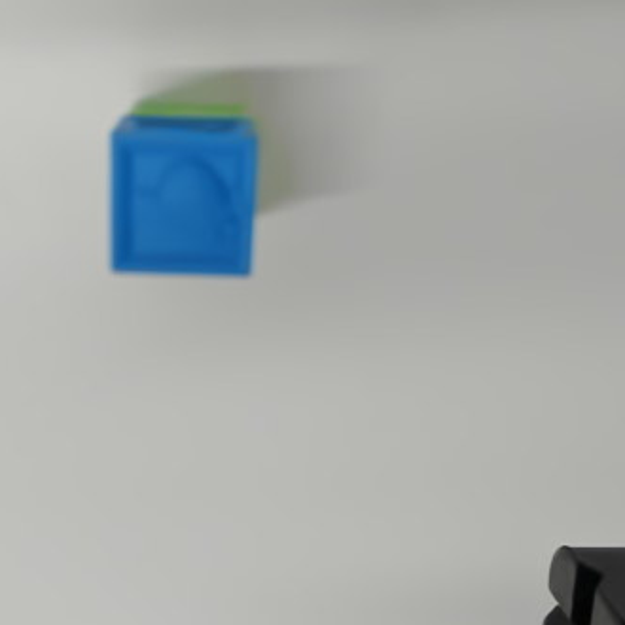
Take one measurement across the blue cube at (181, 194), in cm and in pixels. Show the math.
True span ≈ 5.3 cm
Endpoints: (111, 194), (254, 196)
Span in the image = √((254 - 111)² + (196 - 194)²) = 143 px
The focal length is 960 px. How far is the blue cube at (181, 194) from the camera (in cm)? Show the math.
Depth = focal length · true span / span in the image = 960 · 5.3 / 143 = 35.6 cm
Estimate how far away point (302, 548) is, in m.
0.517
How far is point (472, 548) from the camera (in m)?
0.515
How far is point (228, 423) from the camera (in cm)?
49.7
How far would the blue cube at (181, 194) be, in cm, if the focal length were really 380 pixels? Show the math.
Depth = focal length · true span / span in the image = 380 · 5.3 / 143 = 14.1 cm
